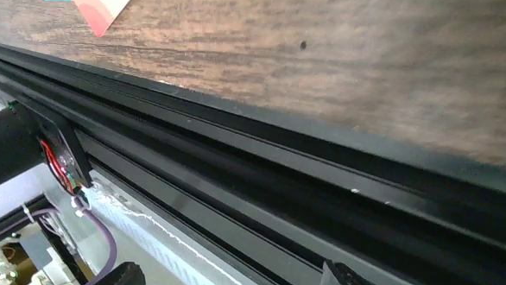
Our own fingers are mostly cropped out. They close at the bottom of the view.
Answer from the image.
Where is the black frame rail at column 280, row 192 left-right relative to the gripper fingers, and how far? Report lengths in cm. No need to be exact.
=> 2 right
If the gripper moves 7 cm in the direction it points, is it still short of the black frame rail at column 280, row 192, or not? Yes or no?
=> No
